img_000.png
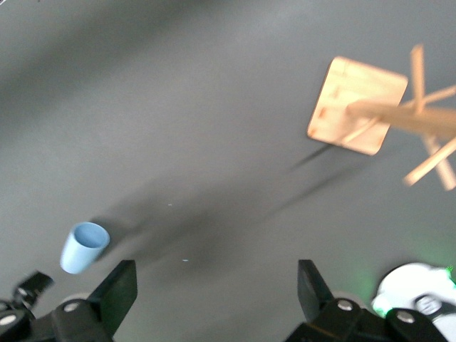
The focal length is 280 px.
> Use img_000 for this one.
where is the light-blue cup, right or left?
left
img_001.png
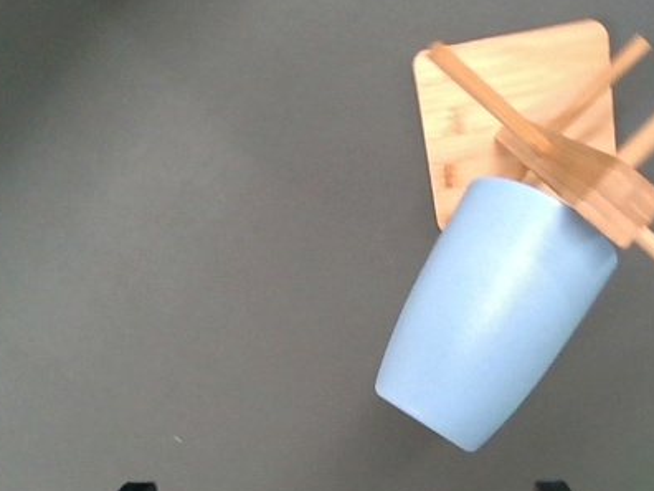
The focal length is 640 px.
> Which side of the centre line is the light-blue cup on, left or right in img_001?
right
